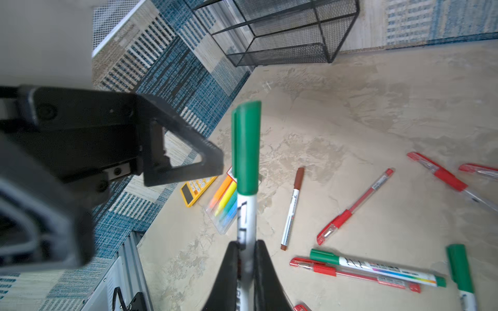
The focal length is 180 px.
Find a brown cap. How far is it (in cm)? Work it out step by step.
Location: (299, 174)
Opposite edges: (296, 189), (301, 167)
Apparent size = √((301 − 296)² + (189 − 167)²) = 23 px
Actual size ≈ 4.2 cm
Distance = focal length × actual size / apparent size = 180 × 4.2 / 23 = 32.9 cm
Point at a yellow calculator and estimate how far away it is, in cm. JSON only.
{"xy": [194, 187], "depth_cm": 49.8}
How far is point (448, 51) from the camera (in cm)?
30.4
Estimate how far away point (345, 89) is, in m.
0.389
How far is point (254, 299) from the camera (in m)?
0.079
